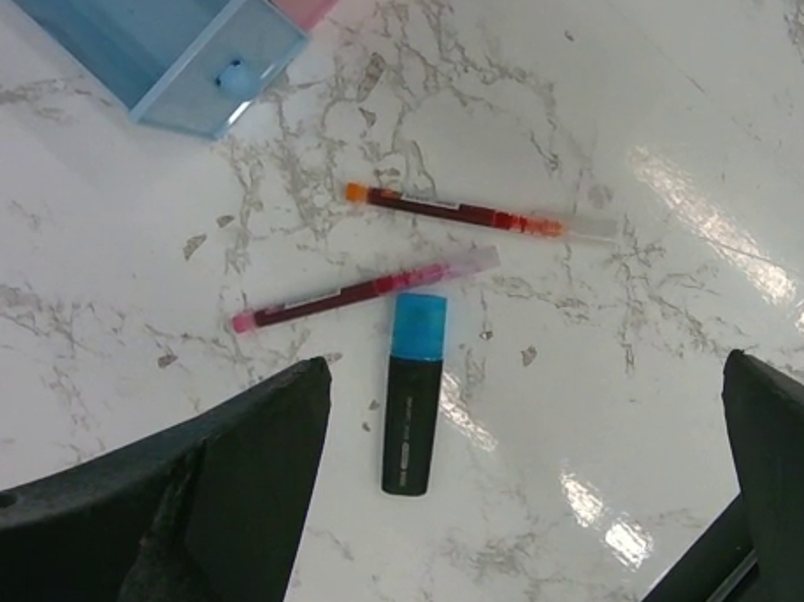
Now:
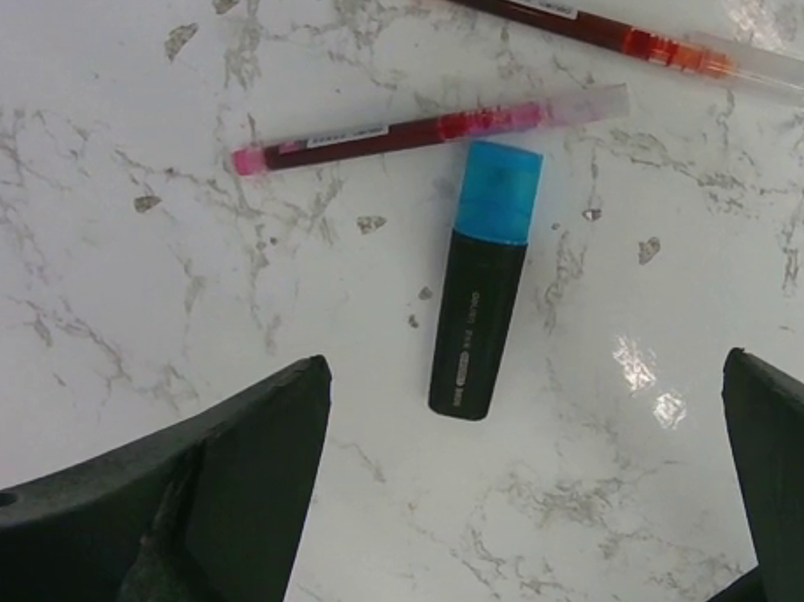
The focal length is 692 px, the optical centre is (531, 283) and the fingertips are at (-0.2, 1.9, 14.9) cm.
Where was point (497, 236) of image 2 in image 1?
[421, 355]
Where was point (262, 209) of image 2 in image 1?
[252, 356]
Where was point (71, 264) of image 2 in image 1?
[107, 412]
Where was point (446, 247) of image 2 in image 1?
[386, 369]
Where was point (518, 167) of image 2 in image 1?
[431, 307]
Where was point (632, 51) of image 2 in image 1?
[498, 225]
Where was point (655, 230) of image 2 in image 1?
[531, 341]
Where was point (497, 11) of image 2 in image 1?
[408, 209]
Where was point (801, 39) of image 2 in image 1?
[606, 207]
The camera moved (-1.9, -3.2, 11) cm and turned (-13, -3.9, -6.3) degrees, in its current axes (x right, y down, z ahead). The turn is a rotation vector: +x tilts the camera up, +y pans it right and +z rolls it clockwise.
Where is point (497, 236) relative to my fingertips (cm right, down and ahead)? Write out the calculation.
Match in image 1: (421, 355)
Lens distortion: small
With the camera's turn undone = (421, 355) rotated by (13, 3.9, 6.3) degrees = (470, 188)
Shift in y = 188 - 236 = -48 px
Pixels from centre = 188 - 283 = -95 px
Depth = (focal length · move down - pixels from centre · move ahead) / shift = (692 · (-3.2) - (-95) · 11) / (-48) = (-2214.4 - (-1045)) / (-48) = -1169.4 / (-48) = 24.4 cm
Right of the camera = (x - centre x) · depth / focal length = (497 - 531) · 24.4 / 692 = -1.2 cm
Down from the camera = (y - centre y) · depth / focal length = (236 - 283) · 24.4 / 692 = -1.7 cm
From the fingertips = (right, down, depth) - fingertips = (-1.2, -1.7, 24.4) - (-0.2, 1.9, 14.9) = (-1.0, -3.6, 9.5) cm
Would closing now pinch that exact spot? no
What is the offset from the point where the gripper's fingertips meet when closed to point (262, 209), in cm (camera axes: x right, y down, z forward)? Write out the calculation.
Match in image 1: (252, 356)
Lens distortion: small
With the camera's turn undone = (252, 356) rotated by (13, 3.9, 6.3) degrees = (306, 171)
Shift in x = 306 - 262 = 44 px
Pixels from centre = 306 - 531 = -225 px
Depth = (focal length · move right - pixels from centre · move ahead) / shift = (692 · (-1.9) - (-225) · 11) / 44 = (-1314.8 - (-2475)) / 44 = 1160.2 / 44 = 26.4 cm
Right of the camera = (x - centre x) · depth / focal length = (262 - 531) · 26.4 / 692 = -10.3 cm
Down from the camera = (y - centre y) · depth / focal length = (209 - 283) · 26.4 / 692 = -2.8 cm
From the fingertips = (right, down, depth) - fingertips = (-10.3, -2.8, 26.4) - (-0.2, 1.9, 14.9) = (-10.1, -4.7, 11.5) cm
Would closing now pinch that exact spot? no
